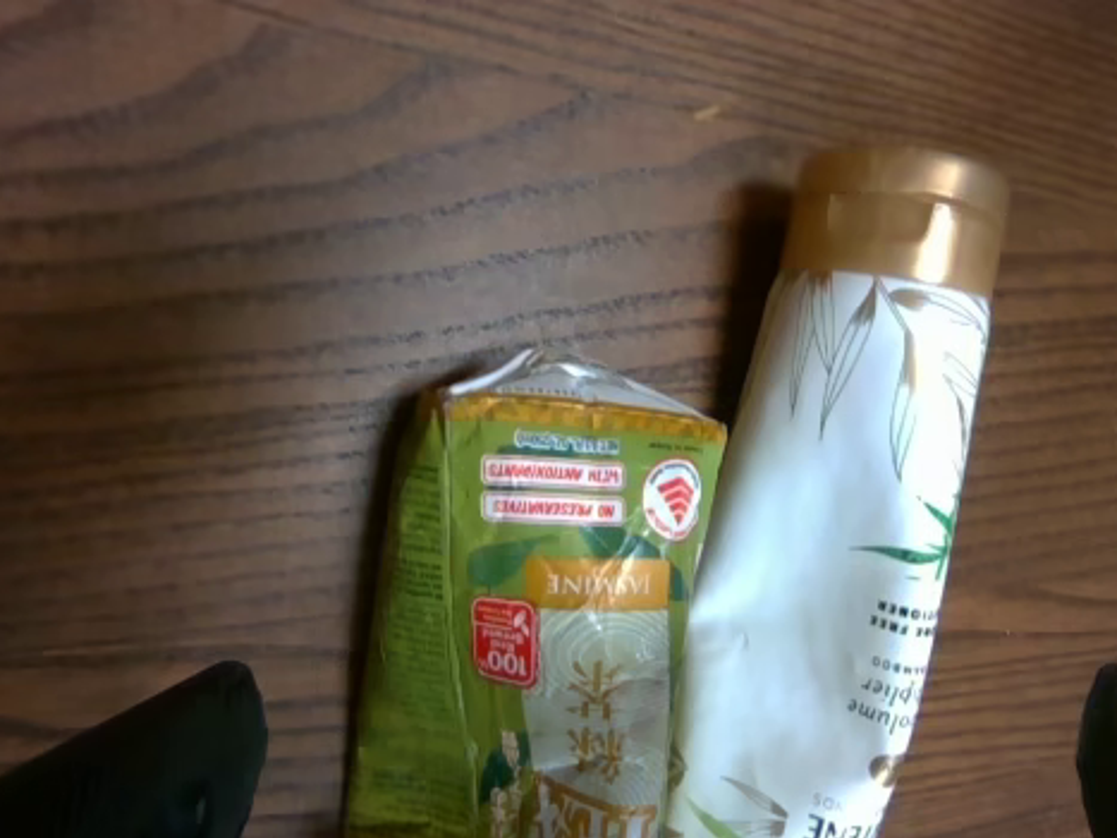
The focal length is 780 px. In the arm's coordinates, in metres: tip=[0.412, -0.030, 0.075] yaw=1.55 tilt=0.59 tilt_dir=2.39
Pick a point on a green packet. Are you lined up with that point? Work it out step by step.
Green packet: at (556, 477)
Spot straight below the gripper: (559, 628)
Offset right in the image ≈ 0.000 m
Offset up in the image ≈ 0.025 m
Image right, in the arm's axes = (cos(yaw), sin(yaw)) = (cos(1.55), sin(1.55)) = (0.021, 1.000)
Image up, in the arm's axes = (-sin(yaw), cos(yaw)) = (-1.000, 0.021)
Move = offset right * image right + offset up * image up = 0.000 * (0.021, 1.000) + 0.025 * (-1.000, 0.021) = (-0.025, 0.001) m
Goal = tip + move = (0.412, -0.030) + (-0.025, 0.001) = (0.387, -0.029) m
Distance to move = sqrt((-0.025)^2 + 0.001^2) = 0.025 m
Lined up (within 0.02 m)? 0.025 >= 0.02, so no
